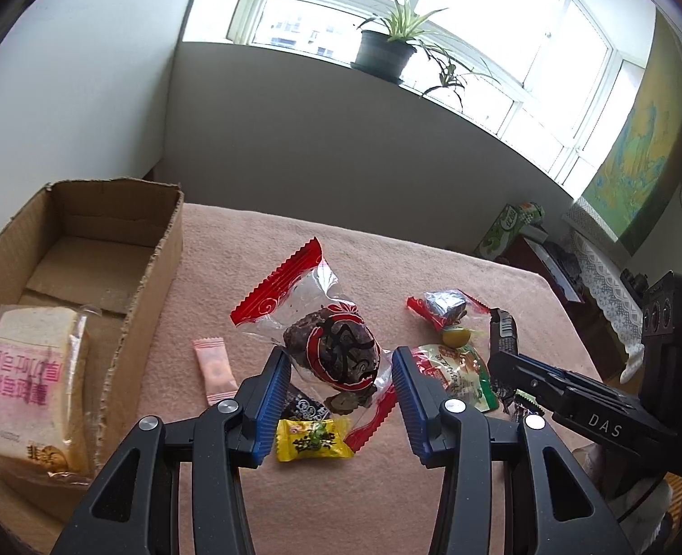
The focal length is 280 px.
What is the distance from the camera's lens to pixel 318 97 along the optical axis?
556 mm

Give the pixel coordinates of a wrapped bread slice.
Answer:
(31, 388)

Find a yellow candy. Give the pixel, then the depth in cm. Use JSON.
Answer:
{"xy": [311, 439], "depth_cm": 14.2}

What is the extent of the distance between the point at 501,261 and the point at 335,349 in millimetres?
959

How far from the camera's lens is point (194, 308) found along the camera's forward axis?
0.189m

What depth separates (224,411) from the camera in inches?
2.84

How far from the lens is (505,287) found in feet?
1.240

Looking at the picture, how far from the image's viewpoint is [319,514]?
11.6 cm

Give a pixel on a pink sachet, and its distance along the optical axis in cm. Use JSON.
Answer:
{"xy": [213, 369], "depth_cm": 15.8}

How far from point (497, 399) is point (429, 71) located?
153.3cm

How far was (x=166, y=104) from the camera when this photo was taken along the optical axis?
47.4cm

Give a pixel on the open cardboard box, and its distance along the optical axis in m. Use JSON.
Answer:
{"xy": [157, 270], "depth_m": 0.139}

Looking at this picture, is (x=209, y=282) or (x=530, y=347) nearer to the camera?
(x=209, y=282)

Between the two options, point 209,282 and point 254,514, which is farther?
point 209,282

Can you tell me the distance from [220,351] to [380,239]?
0.234m

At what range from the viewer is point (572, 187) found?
1.488 m

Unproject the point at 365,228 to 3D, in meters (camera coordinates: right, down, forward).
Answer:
(0.075, -0.150, 0.851)

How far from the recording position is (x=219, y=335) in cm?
18.2

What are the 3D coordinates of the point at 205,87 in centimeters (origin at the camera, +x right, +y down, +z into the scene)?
(-31.5, -44.2, 47.8)

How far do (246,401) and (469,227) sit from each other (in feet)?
3.254
